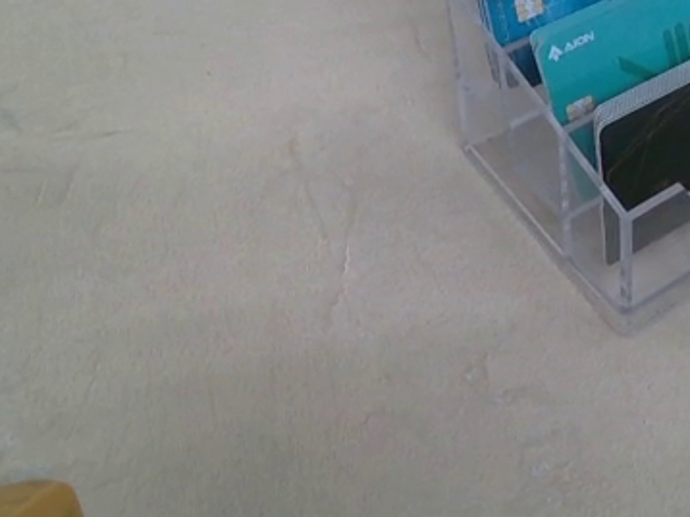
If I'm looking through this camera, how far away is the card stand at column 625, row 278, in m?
Estimated at 0.225 metres.
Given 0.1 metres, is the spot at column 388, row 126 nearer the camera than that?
no
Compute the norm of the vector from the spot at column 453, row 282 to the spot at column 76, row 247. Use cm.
That's roughly 13.2 centimetres.
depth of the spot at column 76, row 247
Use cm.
Somewhere near 27.5 centimetres.
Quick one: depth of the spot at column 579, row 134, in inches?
About 8.8 inches from the camera.
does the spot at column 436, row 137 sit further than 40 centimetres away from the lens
no
